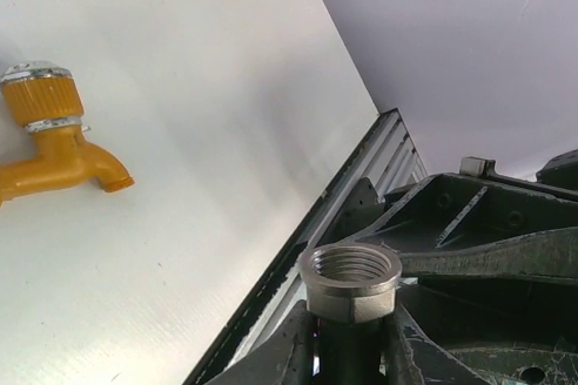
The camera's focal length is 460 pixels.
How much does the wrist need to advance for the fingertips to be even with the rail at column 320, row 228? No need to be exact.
27 centimetres
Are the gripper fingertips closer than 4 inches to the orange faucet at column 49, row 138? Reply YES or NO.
NO
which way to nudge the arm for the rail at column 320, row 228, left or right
Left
